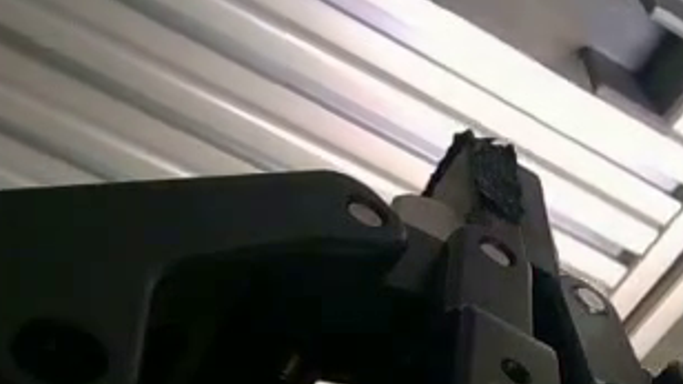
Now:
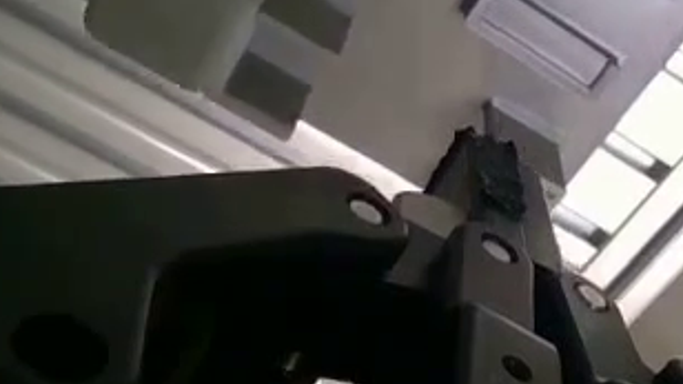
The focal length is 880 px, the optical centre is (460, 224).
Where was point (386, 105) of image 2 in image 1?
out of view
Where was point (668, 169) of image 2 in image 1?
out of view
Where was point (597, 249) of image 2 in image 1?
out of view
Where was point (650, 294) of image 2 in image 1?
out of view
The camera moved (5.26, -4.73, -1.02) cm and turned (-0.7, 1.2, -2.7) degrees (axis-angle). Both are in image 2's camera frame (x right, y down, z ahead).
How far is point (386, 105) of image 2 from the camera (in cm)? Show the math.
In image 1: out of view, so can't triangulate
Estimated depth ≈ 33.9 cm
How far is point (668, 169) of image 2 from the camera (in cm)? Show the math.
In image 1: out of view, so can't triangulate
Estimated depth ≈ 36.2 cm
